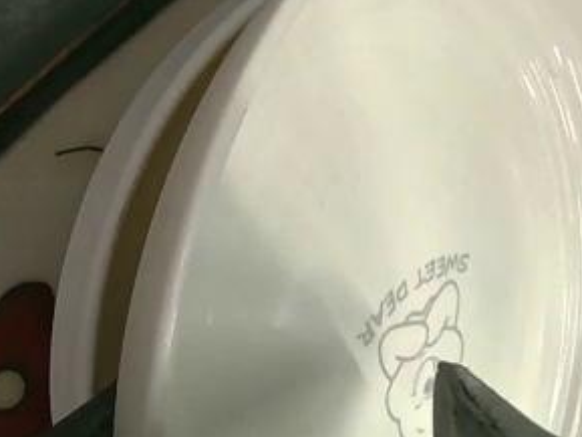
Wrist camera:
Find the distance between the large cream dish located at (x=442, y=162) and the camera. Report lengths in cm.
=> About 19 centimetres
Find the distance between point (x=77, y=250) and the camera. Report lengths in cm.
=> About 15 centimetres
Find the distance between point (x=154, y=57) and the camera. Report lengths in cm.
=> About 16 centimetres
